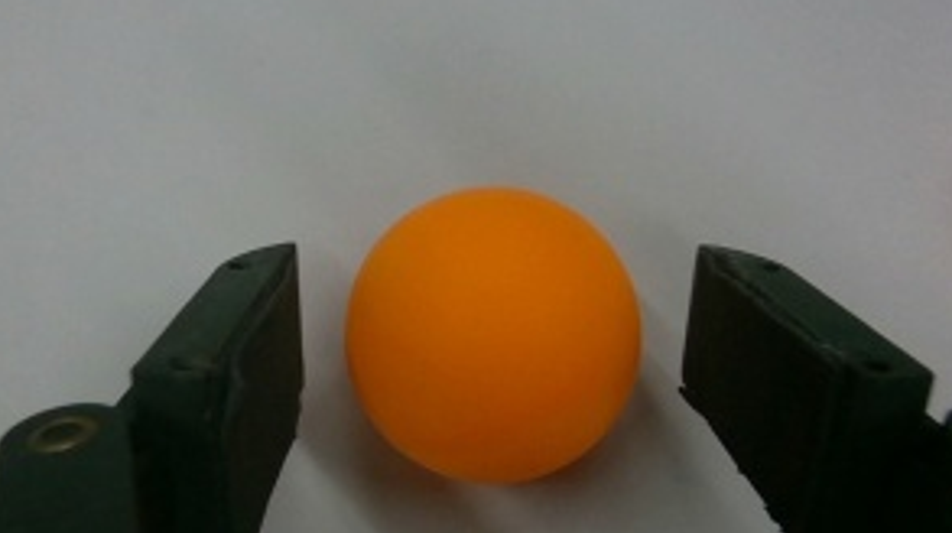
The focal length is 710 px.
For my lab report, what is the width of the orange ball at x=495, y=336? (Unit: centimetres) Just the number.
3.8
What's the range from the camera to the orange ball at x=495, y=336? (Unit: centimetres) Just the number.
8.3
